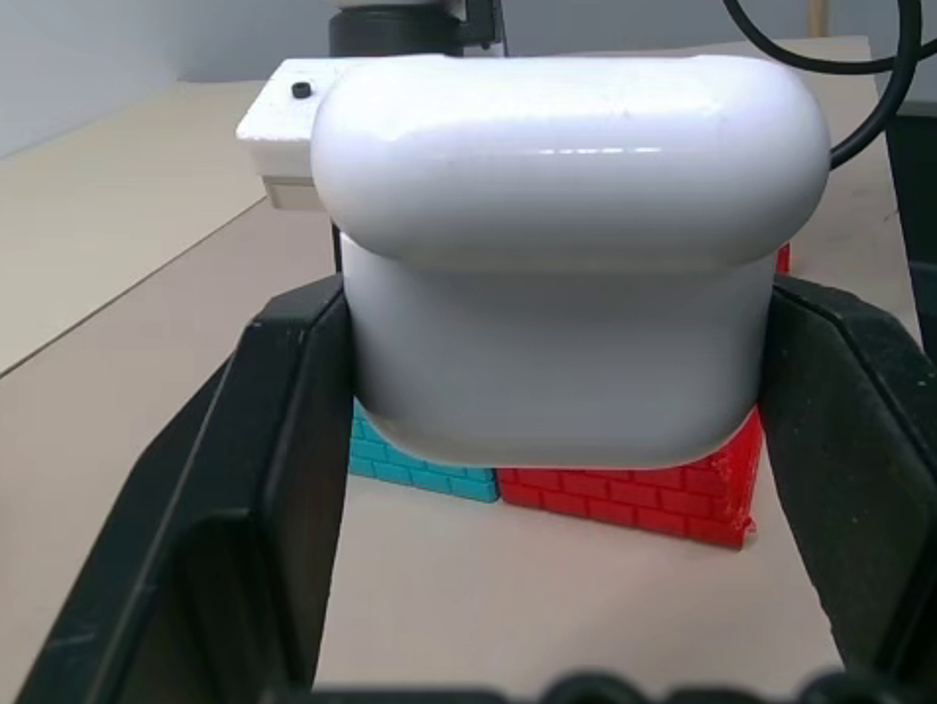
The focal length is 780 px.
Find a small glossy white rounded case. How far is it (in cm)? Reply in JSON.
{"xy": [564, 227], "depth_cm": 7.3}
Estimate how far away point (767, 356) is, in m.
0.092
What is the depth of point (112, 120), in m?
0.851
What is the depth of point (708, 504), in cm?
20.2
